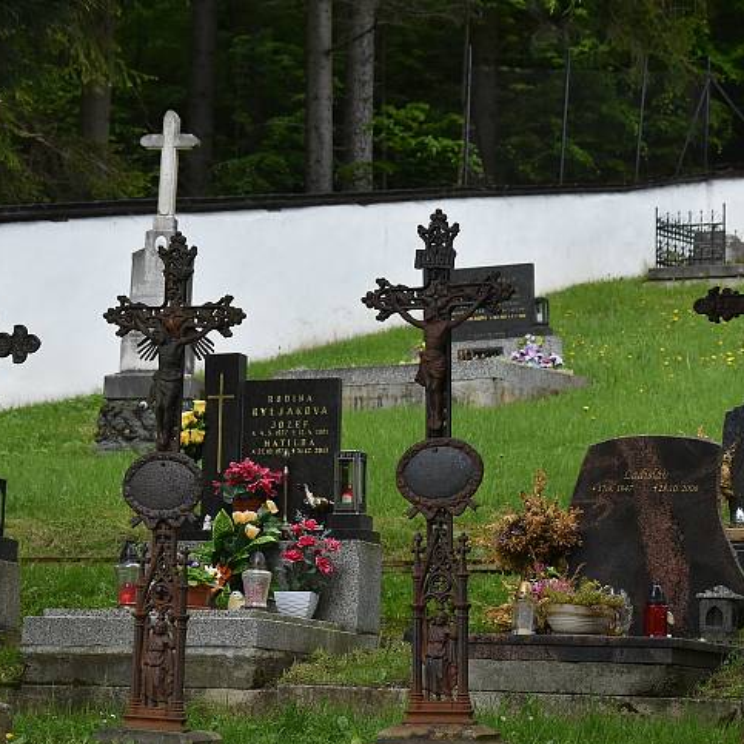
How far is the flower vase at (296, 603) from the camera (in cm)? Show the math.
Edge pixels: (274, 603), (318, 603)
Real span ≈ 29.9 cm
Span in pixels = 318 - 274 = 44 px
Focal length ≈ 2000 px
Depth = focal length · real span / span in pixels = 2000 · 29.9 / 44 = 1359.1 cm
